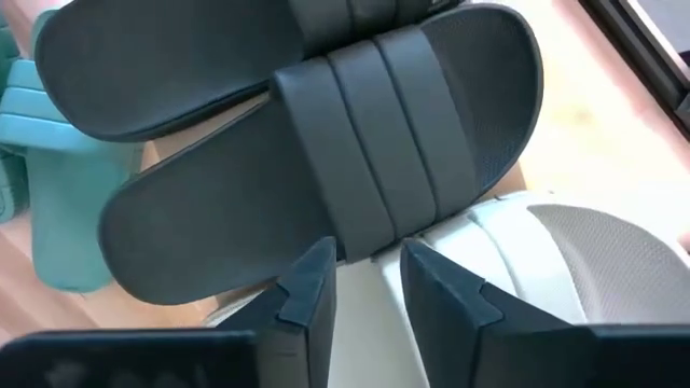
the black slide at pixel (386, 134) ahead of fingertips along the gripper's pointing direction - 0.072 metres
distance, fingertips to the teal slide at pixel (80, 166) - 0.325 metres
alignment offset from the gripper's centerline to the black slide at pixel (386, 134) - right: 0.010 metres / up: 0.023 metres
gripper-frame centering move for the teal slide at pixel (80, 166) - left: 0.249 metres / down: 0.032 metres
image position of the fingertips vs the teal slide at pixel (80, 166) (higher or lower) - lower
